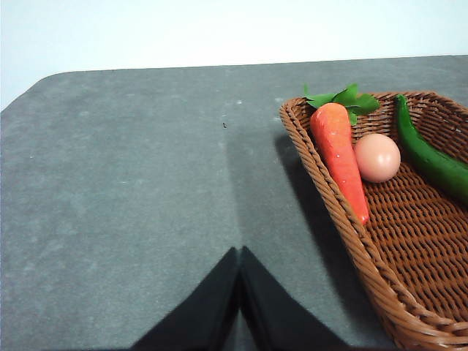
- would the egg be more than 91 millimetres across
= no
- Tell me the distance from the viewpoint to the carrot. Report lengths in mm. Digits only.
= 313
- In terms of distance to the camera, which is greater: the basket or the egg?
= egg
